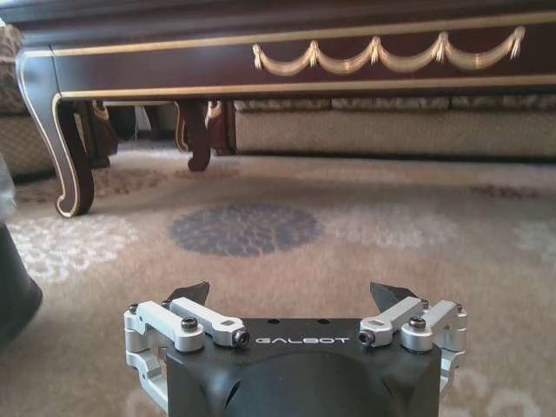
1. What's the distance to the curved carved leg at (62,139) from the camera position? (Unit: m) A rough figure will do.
0.85 m
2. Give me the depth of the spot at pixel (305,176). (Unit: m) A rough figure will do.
1.39 m
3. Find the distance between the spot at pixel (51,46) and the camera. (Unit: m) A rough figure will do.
0.78 m
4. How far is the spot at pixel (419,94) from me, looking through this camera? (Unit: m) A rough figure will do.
0.63 m
